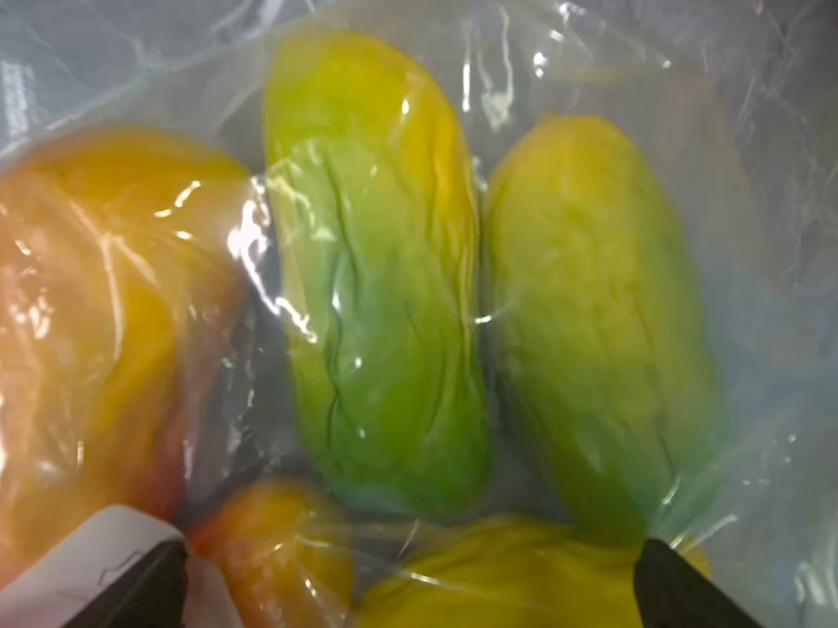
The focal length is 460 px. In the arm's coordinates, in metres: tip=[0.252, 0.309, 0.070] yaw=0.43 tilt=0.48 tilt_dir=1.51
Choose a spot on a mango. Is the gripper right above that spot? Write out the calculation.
Mango: at (372, 194)
Where the gripper would land: (372, 462)
Error right in the image ≈ -0.006 m
Error up in the image ≈ 0.073 m
Image right, in the arm's axes = (cos(yaw), sin(yaw)) = (cos(0.43), sin(0.43)) = (0.909, 0.417)
Image up, in the arm's axes = (-sin(yaw), cos(yaw)) = (-0.417, 0.909)
Move = error right · image right + error up · image up = -0.006 · (0.909, 0.417) + 0.073 · (-0.417, 0.909) = (-0.036, 0.064) m
Target = tip + move = (0.252, 0.309) + (-0.036, 0.064) = (0.216, 0.373) m
Length of the move = √((-0.036)² + 0.064²) = 0.073 m
Lined up (within 0.02 m)? 0.073 ≥ 0.02, so no
